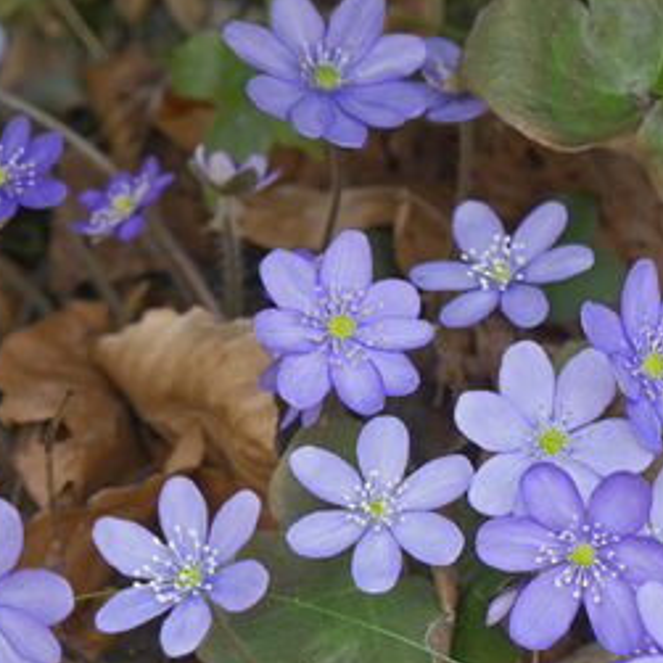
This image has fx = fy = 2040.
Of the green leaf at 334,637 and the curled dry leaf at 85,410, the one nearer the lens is the green leaf.
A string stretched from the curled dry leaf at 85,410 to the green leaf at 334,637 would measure 62 mm.
